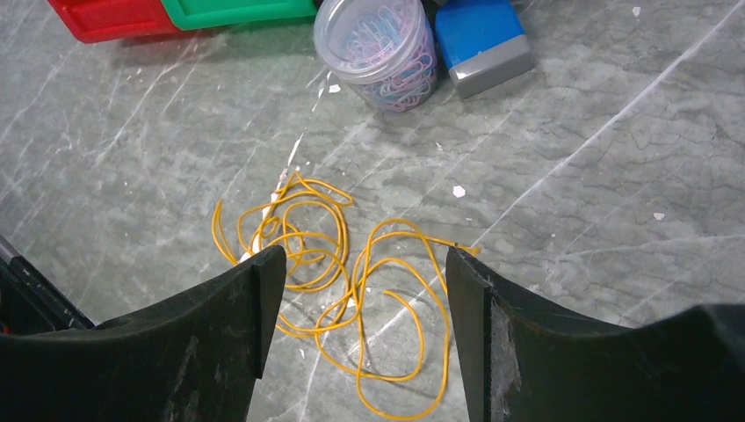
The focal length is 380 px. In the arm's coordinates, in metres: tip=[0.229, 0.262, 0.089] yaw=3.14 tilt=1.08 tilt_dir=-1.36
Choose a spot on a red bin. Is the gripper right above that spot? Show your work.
Red bin: pixel (99, 19)
Where the gripper would land: (421, 262)
Error right in the image ~ -0.254 m
Error up in the image ~ 0.197 m
Image right, in the arm's axes = (cos(yaw), sin(yaw)) = (cos(3.14), sin(3.14)) = (-1.000, 0.002)
Image up, in the arm's axes = (-sin(yaw), cos(yaw)) = (-0.002, -1.000)
Move = error right * image right + error up * image up = -0.254 * (-1.000, 0.002) + 0.197 * (-0.002, -1.000) = (0.254, -0.198) m
New position = tip + move = (0.229, 0.262) + (0.254, -0.198) = (0.483, 0.064) m
Distance to move = sqrt(0.254**2 + (-0.198)**2) = 0.322 m
Lined up (within 0.02 m)? 0.322 >= 0.02, so no
